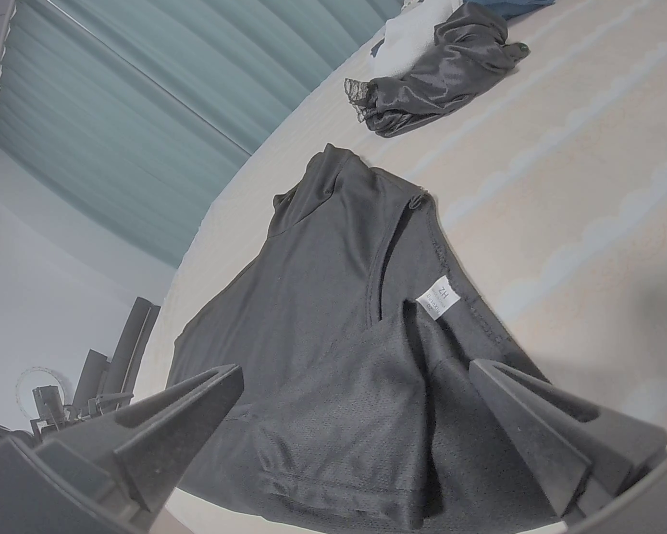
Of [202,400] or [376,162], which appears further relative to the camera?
[376,162]

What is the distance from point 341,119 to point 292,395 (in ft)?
1.57

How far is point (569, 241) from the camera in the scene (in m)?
0.10

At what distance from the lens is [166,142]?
1.46 metres

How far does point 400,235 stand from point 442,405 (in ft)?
0.41

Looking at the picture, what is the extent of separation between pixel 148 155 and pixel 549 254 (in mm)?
2221

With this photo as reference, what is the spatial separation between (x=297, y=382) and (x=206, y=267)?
603mm

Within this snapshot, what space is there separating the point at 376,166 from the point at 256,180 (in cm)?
61.4

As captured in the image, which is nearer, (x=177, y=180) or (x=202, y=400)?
(x=202, y=400)

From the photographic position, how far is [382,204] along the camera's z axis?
220mm

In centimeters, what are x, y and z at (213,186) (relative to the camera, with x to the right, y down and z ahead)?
(-94.0, -60.5, 177.9)

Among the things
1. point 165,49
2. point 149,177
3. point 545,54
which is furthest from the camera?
point 149,177

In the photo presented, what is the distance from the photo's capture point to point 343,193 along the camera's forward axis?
0.26 meters

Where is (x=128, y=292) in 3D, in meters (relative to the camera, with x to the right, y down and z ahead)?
(-1.957, 0.284, 2.003)

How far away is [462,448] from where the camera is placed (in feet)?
0.31

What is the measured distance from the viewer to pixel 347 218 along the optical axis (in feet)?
0.80

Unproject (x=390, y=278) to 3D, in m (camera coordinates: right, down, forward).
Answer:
(0.042, 0.009, 0.182)

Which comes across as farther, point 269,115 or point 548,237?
point 269,115

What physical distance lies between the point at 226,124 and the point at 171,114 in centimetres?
40.0

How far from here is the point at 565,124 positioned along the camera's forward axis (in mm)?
115

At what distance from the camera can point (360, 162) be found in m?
0.26

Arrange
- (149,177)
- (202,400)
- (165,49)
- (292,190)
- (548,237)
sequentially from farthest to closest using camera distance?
(149,177)
(165,49)
(292,190)
(548,237)
(202,400)

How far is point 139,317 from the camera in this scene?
1.98 meters
